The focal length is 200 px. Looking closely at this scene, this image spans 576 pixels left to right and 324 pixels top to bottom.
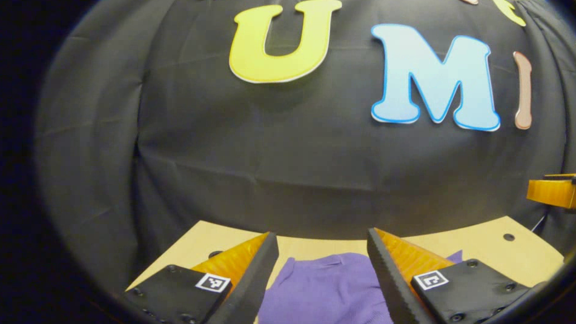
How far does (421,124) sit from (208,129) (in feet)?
1.802

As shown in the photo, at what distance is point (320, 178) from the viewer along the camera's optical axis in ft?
1.520

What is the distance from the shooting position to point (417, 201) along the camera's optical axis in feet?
1.372

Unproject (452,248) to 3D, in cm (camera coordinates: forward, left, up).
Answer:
(34.7, -44.4, -30.2)

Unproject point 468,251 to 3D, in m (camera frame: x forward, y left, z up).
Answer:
(0.307, -0.483, -0.312)

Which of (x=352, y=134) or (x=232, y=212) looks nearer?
(x=352, y=134)

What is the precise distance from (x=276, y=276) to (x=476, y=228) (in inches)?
25.74

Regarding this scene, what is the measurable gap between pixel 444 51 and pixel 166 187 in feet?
3.329

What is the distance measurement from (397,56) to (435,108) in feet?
0.530

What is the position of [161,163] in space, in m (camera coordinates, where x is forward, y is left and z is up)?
(0.622, 0.484, -0.019)

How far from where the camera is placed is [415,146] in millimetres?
372

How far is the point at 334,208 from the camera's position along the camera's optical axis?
48.4 centimetres

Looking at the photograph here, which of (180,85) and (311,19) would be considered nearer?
(311,19)

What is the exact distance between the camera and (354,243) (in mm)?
492

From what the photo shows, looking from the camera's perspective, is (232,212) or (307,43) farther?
(232,212)

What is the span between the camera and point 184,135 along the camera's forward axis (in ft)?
1.794

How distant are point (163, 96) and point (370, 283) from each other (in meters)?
0.844

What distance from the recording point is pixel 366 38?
1.047 ft

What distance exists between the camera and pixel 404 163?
395 millimetres

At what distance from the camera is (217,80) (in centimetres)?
46.4

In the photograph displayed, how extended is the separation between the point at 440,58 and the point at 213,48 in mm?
605
